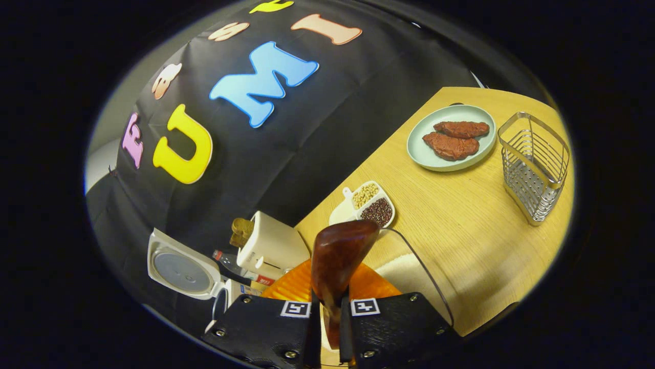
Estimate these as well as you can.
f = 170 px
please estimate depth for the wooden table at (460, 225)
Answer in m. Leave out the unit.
0.172
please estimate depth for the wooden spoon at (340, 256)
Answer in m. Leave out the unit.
0.068
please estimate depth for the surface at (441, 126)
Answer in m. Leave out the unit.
0.275
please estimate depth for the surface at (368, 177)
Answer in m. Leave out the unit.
0.439
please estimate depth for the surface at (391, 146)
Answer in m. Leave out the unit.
0.448
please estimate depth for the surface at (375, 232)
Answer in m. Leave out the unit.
0.071
